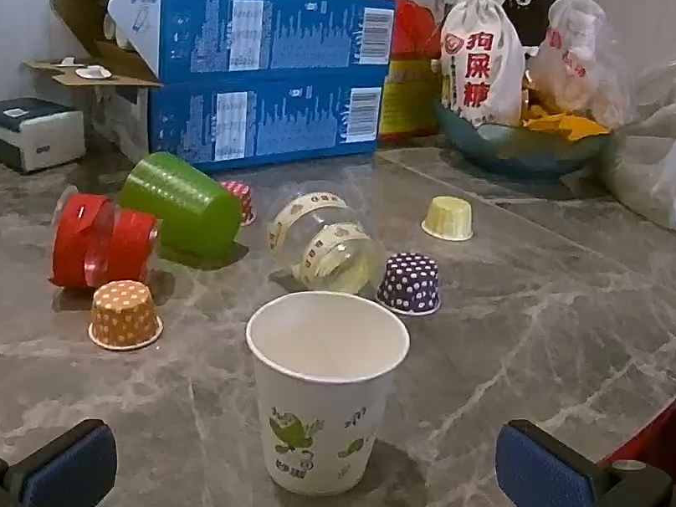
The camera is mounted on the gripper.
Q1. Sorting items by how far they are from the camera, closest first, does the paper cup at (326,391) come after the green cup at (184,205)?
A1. No.

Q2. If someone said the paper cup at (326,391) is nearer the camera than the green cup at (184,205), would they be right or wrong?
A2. Right.

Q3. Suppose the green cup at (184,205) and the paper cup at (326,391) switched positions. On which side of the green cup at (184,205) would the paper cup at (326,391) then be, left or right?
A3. Left.

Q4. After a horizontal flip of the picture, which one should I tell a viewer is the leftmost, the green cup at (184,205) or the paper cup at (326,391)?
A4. The paper cup.

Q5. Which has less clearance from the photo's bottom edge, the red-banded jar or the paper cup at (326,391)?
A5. The paper cup.

